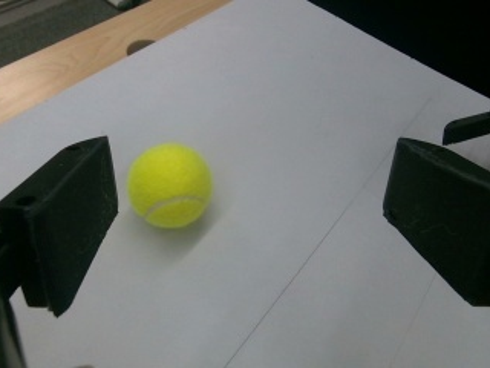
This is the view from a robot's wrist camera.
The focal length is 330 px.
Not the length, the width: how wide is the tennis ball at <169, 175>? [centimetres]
6.3 cm

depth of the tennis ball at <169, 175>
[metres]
0.236 m

